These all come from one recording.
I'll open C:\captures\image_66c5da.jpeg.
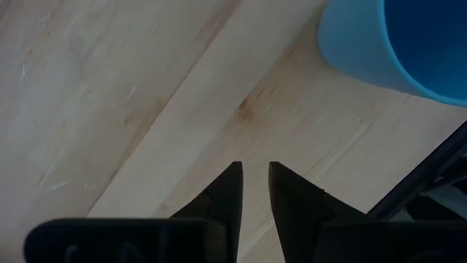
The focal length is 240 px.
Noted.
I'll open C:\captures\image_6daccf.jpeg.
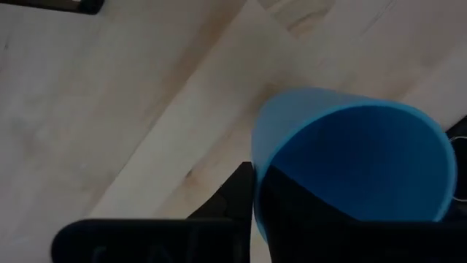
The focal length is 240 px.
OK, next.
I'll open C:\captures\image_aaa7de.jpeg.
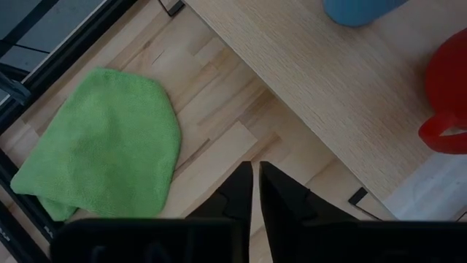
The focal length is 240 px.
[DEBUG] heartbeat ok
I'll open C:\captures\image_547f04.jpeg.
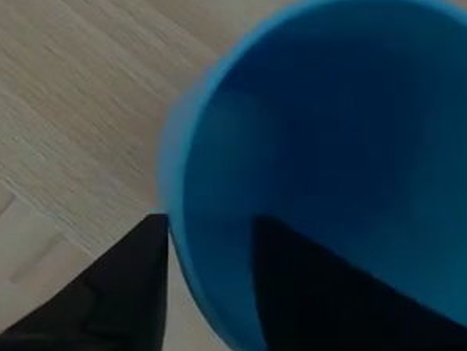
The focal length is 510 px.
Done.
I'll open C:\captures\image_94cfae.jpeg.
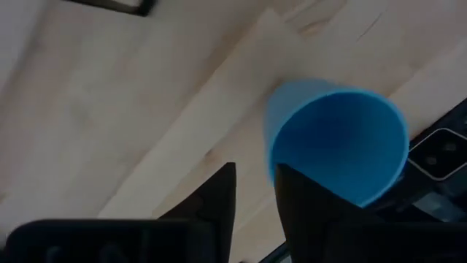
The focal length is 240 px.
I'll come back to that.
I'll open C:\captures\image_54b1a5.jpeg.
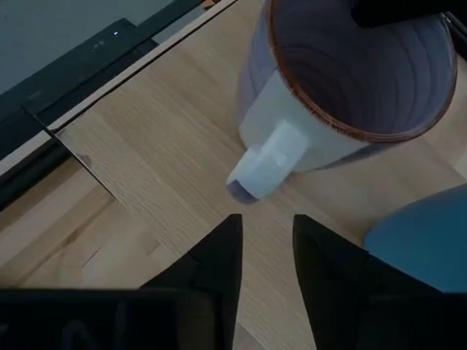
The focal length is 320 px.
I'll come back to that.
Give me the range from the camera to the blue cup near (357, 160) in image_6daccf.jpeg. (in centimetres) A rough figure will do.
Around 14 cm.

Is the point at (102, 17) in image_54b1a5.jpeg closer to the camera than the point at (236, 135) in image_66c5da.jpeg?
No.

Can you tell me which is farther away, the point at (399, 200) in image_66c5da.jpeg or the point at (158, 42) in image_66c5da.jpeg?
The point at (399, 200) in image_66c5da.jpeg.

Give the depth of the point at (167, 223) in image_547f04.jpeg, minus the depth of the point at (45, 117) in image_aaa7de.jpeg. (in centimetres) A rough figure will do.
-27 cm.

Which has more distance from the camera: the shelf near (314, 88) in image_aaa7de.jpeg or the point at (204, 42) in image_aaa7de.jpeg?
The point at (204, 42) in image_aaa7de.jpeg.

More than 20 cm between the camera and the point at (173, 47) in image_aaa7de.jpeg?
Yes.

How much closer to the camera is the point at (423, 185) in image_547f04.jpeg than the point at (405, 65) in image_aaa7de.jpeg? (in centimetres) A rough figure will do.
6 cm.

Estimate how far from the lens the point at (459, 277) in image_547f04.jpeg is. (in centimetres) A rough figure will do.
Around 12 cm.

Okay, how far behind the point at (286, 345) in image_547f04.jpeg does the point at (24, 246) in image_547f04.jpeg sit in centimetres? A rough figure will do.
Around 23 cm.

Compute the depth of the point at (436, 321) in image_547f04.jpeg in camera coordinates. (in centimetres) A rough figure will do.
Around 7 cm.

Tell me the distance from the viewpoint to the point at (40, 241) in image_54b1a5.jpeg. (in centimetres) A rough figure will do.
Around 31 cm.

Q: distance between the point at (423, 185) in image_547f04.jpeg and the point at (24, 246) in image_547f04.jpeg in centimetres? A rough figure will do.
Around 27 cm.

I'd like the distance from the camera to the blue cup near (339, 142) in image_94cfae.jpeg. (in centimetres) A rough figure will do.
Around 19 cm.

